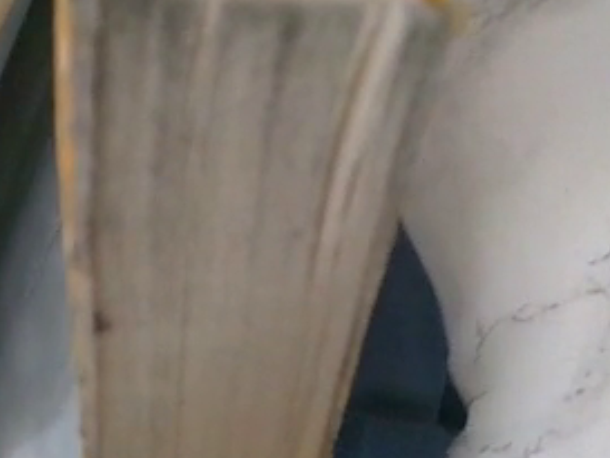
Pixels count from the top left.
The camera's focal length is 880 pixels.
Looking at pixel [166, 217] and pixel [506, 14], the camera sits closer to pixel [166, 217].
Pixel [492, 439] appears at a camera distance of 0.299 metres.
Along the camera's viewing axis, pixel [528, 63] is 0.318 metres out.
